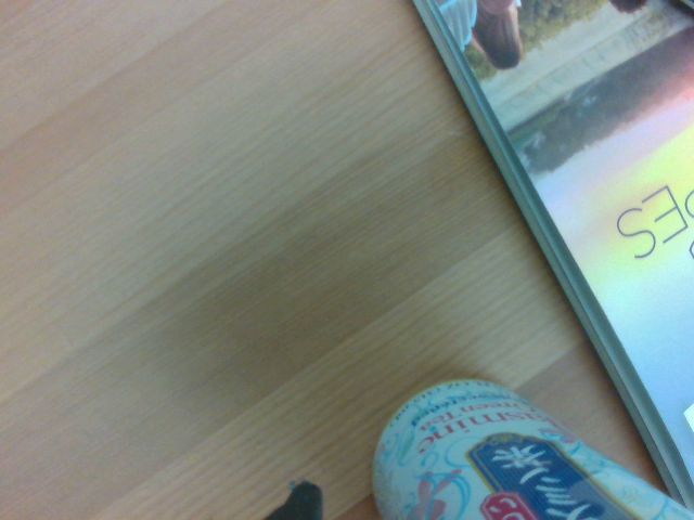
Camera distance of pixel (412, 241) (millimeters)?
about 193 millimeters
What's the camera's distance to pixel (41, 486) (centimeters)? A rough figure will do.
about 18 centimeters
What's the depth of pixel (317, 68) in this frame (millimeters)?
about 186 millimeters
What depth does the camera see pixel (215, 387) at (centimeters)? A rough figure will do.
about 19 centimeters
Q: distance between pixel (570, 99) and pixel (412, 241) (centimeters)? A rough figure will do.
about 6 centimeters
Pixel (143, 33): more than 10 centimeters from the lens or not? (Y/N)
Y
